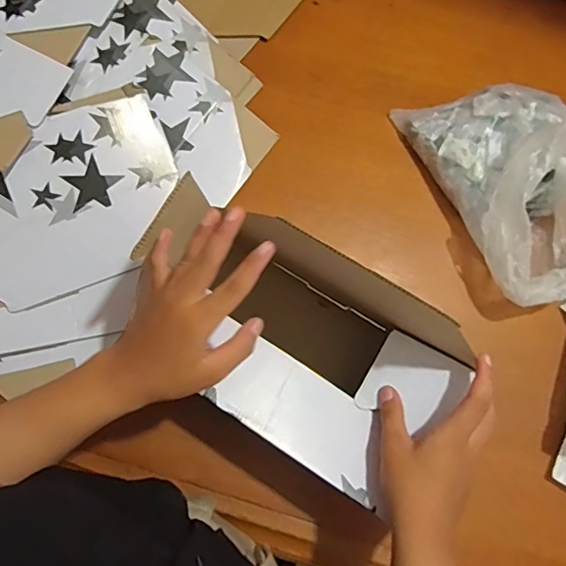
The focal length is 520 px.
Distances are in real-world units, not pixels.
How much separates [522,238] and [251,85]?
359 mm

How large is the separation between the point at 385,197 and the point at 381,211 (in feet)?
0.068

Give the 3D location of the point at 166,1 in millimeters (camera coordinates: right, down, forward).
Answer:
(-147, -355, 604)

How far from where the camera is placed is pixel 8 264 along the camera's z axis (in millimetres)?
522

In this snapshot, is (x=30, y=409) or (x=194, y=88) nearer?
(x=30, y=409)

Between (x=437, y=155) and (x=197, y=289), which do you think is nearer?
(x=197, y=289)

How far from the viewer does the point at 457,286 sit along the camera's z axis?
0.610m

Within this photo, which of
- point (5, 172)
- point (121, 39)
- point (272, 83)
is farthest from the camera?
point (272, 83)

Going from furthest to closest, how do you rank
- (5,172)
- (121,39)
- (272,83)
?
1. (272,83)
2. (121,39)
3. (5,172)

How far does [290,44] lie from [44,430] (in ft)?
1.800

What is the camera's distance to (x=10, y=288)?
1.710ft

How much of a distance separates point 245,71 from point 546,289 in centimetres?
42.5

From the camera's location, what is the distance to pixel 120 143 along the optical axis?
0.548m

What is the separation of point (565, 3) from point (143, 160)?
2.176 feet

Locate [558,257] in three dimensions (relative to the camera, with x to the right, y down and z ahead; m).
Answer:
(0.304, -0.032, 0.604)

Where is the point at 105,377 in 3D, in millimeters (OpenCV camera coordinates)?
(-127, 65, 368)

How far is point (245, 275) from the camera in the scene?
360mm

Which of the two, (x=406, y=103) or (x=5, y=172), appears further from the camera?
(x=406, y=103)

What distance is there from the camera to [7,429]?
356mm

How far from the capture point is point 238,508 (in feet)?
1.772

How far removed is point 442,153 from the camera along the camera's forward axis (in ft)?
1.990

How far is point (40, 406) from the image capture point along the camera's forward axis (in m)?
0.365

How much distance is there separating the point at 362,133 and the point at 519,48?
263 millimetres
